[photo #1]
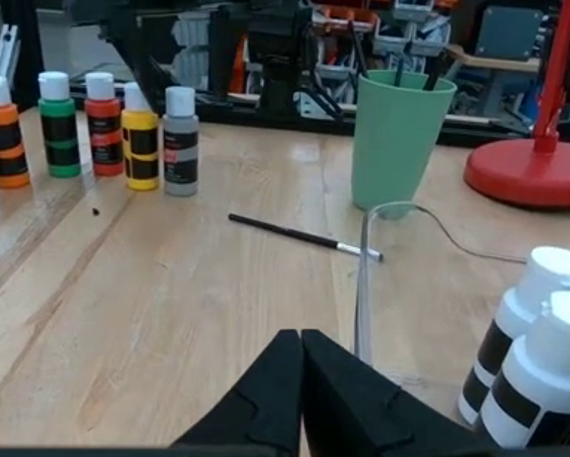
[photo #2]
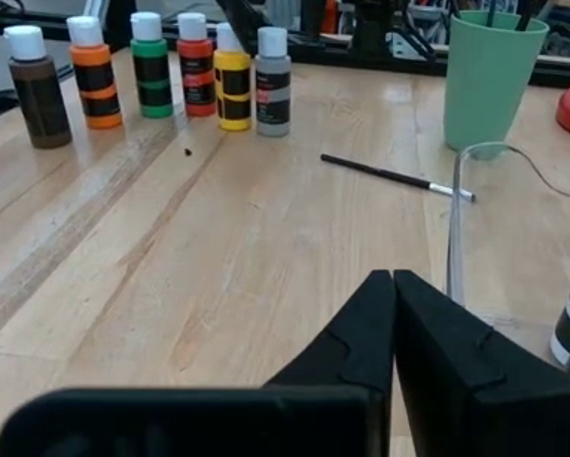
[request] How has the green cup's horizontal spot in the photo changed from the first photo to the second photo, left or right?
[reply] Right.
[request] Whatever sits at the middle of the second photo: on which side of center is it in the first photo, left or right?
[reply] Left.
